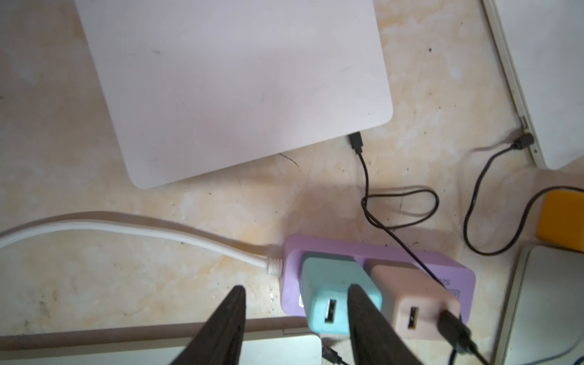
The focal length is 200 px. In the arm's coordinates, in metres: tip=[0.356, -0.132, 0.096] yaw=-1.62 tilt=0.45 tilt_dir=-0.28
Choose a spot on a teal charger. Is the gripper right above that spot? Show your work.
Teal charger: pixel (329, 274)
Where the gripper would land: (285, 247)
Offset right in the picture ~ 0.024 m
Offset up in the picture ~ -0.003 m
Picture right, in the arm's axes = (cos(yaw), sin(yaw)) = (cos(-1.62), sin(-1.62)) = (-0.049, -0.999)
Picture up, in the arm's axes = (-sin(yaw), cos(yaw)) = (0.999, -0.049)
Move = offset right * picture right + offset up * picture up = 0.024 * (-0.049, -0.999) + (-0.003) * (0.999, -0.049) = (-0.004, -0.024) m
New position = tip + move = (0.356, -0.132) + (-0.004, -0.024) = (0.352, -0.156) m
Distance to move = sqrt((-0.004)**2 + (-0.024)**2) = 0.024 m
Lined up (within 0.02 m)? 0.024 >= 0.02, so no
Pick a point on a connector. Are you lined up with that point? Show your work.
Connector: pixel (522, 142)
Where the gripper would land: (285, 247)
Offset right in the picture ~ 0.214 m
Offset up in the picture ~ 0.078 m
Picture right, in the arm's axes = (cos(yaw), sin(yaw)) = (cos(-1.62), sin(-1.62)) = (-0.049, -0.999)
Picture up, in the arm's axes = (-sin(yaw), cos(yaw)) = (0.999, -0.049)
Move = offset right * picture right + offset up * picture up = 0.214 * (-0.049, -0.999) + 0.078 * (0.999, -0.049) = (0.067, -0.218) m
New position = tip + move = (0.356, -0.132) + (0.067, -0.218) = (0.423, -0.350) m
Distance to move = sqrt(0.067**2 + (-0.218)**2) = 0.228 m
Lined up (within 0.02 m)? 0.228 >= 0.02, so no
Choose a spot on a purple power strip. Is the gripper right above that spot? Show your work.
Purple power strip: pixel (455, 275)
Where the gripper would land: (285, 247)
Offset right in the picture ~ 0.134 m
Offset up in the picture ~ -0.024 m
Picture right, in the arm's axes = (cos(yaw), sin(yaw)) = (cos(-1.62), sin(-1.62)) = (-0.049, -0.999)
Picture up, in the arm's axes = (-sin(yaw), cos(yaw)) = (0.999, -0.049)
Move = offset right * picture right + offset up * picture up = 0.134 * (-0.049, -0.999) + (-0.024) * (0.999, -0.049) = (-0.031, -0.133) m
New position = tip + move = (0.356, -0.132) + (-0.031, -0.133) = (0.325, -0.265) m
Distance to move = sqrt((-0.031)**2 + (-0.133)**2) = 0.137 m
Lined up (within 0.02 m)? 0.137 >= 0.02, so no
